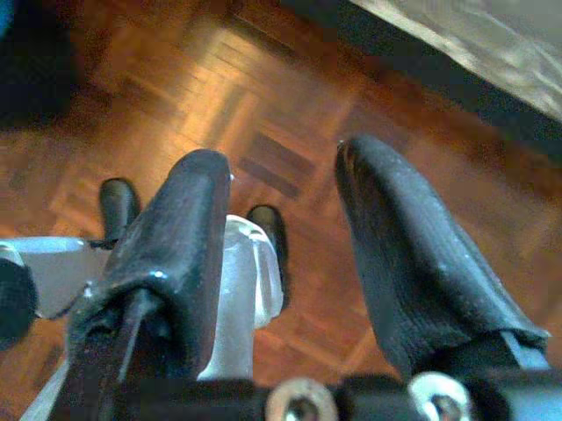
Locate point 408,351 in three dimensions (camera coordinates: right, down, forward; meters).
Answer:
(0.024, 0.027, 0.064)

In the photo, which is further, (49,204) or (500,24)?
(49,204)

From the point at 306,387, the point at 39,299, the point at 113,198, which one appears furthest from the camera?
the point at 113,198

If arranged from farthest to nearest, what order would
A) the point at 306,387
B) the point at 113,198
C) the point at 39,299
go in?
the point at 113,198
the point at 39,299
the point at 306,387

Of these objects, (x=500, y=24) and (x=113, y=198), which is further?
(x=113, y=198)

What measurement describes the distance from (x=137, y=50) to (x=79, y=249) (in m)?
0.413

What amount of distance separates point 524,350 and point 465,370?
10 mm

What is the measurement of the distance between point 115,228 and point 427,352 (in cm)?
66.1

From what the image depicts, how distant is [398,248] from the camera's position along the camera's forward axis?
0.204 feet

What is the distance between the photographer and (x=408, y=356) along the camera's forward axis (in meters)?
0.065

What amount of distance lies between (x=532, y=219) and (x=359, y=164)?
775 millimetres

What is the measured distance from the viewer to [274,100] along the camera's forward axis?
0.649 m

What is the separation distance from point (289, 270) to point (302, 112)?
11.95 inches

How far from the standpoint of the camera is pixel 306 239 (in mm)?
683

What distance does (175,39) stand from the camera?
2.086 ft

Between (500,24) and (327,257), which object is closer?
(500,24)

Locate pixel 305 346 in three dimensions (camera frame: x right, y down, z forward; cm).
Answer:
(5.4, 28.8, 71.1)

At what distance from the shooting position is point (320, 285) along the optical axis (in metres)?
0.695

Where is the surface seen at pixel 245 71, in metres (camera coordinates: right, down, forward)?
(-0.061, -0.245, 0.642)

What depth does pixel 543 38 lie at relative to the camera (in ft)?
1.239

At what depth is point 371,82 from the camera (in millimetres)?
640

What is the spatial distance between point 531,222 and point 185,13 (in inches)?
30.30

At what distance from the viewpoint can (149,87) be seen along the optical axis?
0.646 meters
